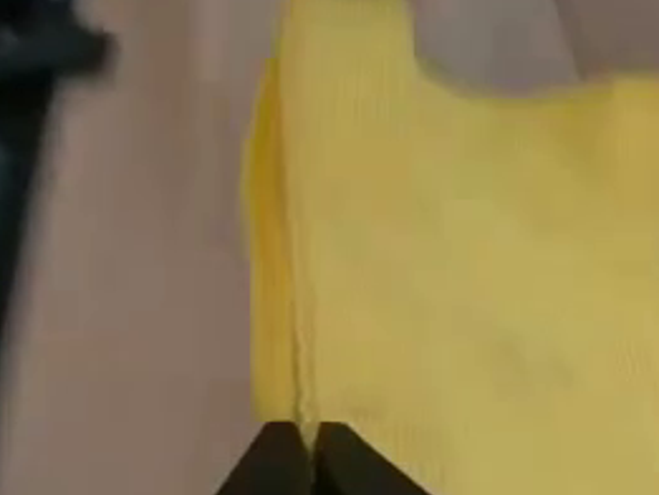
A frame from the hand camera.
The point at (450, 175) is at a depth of 245 mm.
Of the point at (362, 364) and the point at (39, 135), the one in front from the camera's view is the point at (362, 364).
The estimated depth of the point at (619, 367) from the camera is 213 mm.
